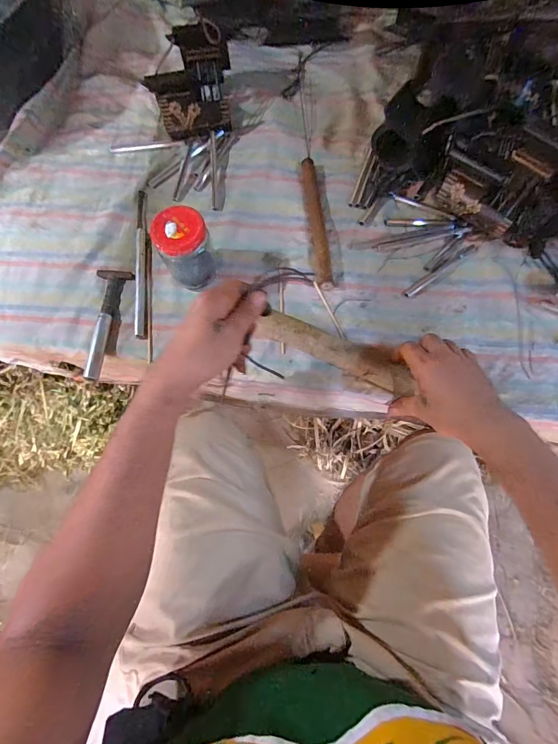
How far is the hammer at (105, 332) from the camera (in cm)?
50.1
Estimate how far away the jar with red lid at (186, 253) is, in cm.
48.7
